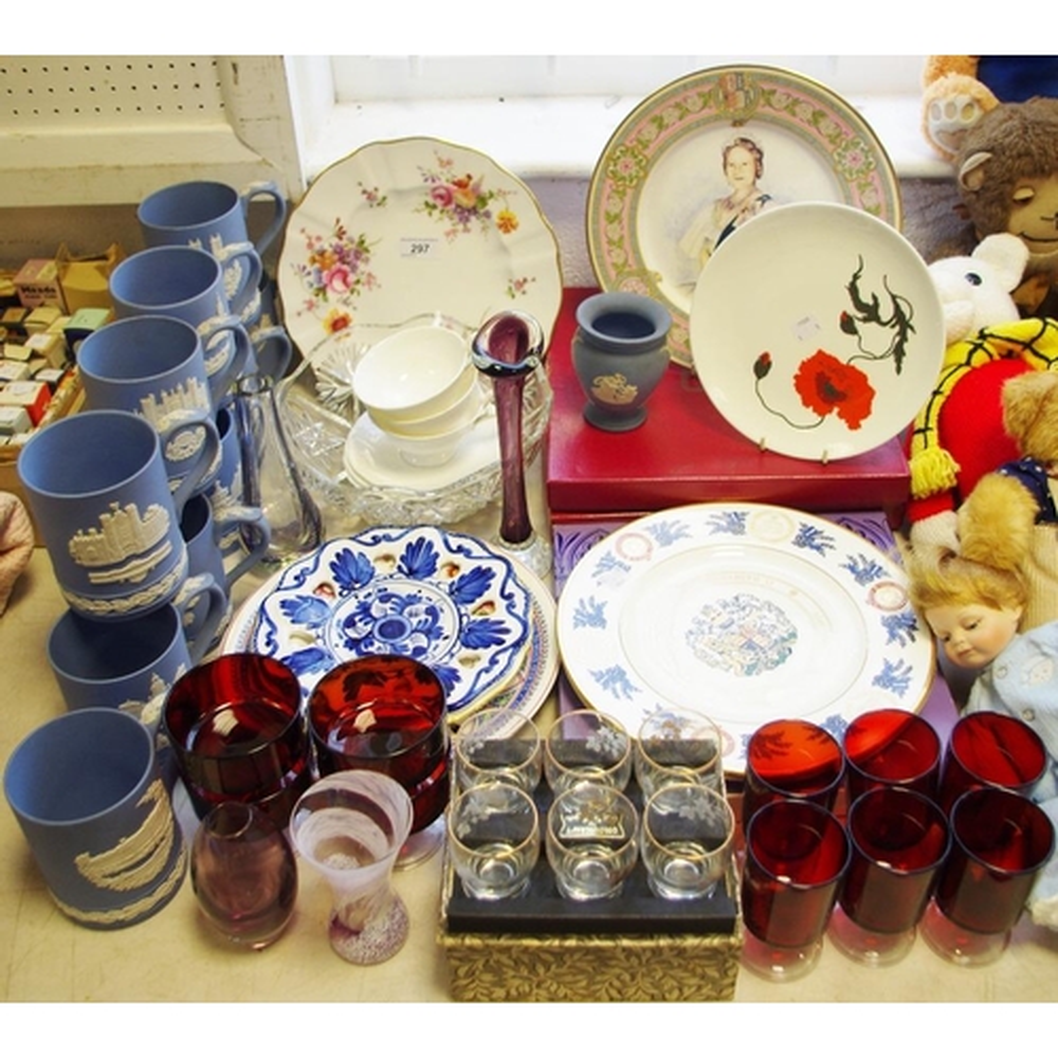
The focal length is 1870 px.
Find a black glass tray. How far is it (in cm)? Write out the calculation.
Position in the image: (589, 910)
Edge pixels: (447, 900), (737, 906)
Size in the image = √((737 − 447)² + (906 − 900)²) = 290 px
Real size ≈ 18.3 cm
Depth = focal length × real size ÷ size in the image = 1870 × 18.3 ÷ 290 = 118.0 cm
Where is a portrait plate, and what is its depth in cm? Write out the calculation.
Position in the image: (692, 174)
Edge pixels: (589, 238), (855, 111)
Size in the image = √((855 − 589)² + (238 − 111)²) = 295 px
Real size ≈ 24.5 cm
Depth = focal length × real size ÷ size in the image = 1870 × 24.5 ÷ 295 = 155.3 cm
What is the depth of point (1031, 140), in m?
1.516
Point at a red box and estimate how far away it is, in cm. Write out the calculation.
Position in the image: (690, 455)
Edge pixels: (551, 426), (906, 498)
Size in the image = √((906 − 551)² + (498 − 426)²) = 362 px
Real size ≈ 29.1 cm
Depth = focal length × real size ÷ size in the image = 1870 × 29.1 ÷ 362 = 150.3 cm
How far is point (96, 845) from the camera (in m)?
1.204
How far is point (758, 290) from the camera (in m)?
1.497
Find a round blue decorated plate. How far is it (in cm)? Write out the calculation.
Position in the image: (403, 610)
Edge pixels: (261, 602), (532, 618)
Size in the image = √((532 − 261)² + (618 − 602)²) = 271 px
Real size ≈ 20.4 cm
Depth = focal length × real size ÷ size in the image = 1870 × 20.4 ÷ 271 = 140.8 cm
